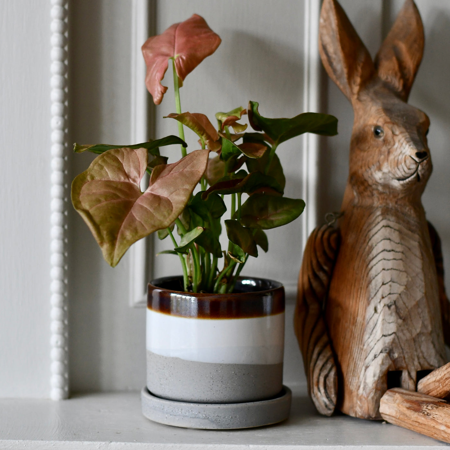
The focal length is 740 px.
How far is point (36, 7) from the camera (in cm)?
76.9
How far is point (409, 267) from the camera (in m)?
0.692
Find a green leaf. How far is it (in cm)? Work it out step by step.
Location: (127, 198)
Edge pixels: (84, 219), (206, 161)
Span in pixels = sqrt((206 - 84)^2 + (219 - 161)^2) = 135 px
Real span: about 10.5 cm
Distance from the camera = focal length * real span / span in pixels = 740 * 10.5 / 135 = 57.6 cm
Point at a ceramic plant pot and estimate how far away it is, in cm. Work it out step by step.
Location: (215, 356)
Edge pixels: (210, 294), (222, 428)
Span in pixels = sqrt((222 - 210)^2 + (428 - 294)^2) = 135 px
Real span: about 12.1 cm
Distance from the camera = focal length * real span / span in pixels = 740 * 12.1 / 135 = 66.3 cm
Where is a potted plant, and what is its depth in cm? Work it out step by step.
Location: (210, 288)
Edge pixels: (178, 23), (219, 427)
Span in pixels = sqrt((219 - 178)^2 + (427 - 23)^2) = 406 px
Real span: about 36.4 cm
Distance from the camera = focal length * real span / span in pixels = 740 * 36.4 / 406 = 66.3 cm
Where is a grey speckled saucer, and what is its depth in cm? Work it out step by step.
Location: (216, 412)
Edge pixels: (142, 411), (288, 412)
Span in pixels = sqrt((288 - 142)^2 + (412 - 411)^2) = 146 px
Real span: about 13.1 cm
Distance from the camera = focal length * real span / span in pixels = 740 * 13.1 / 146 = 66.4 cm
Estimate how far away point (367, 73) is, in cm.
74.7
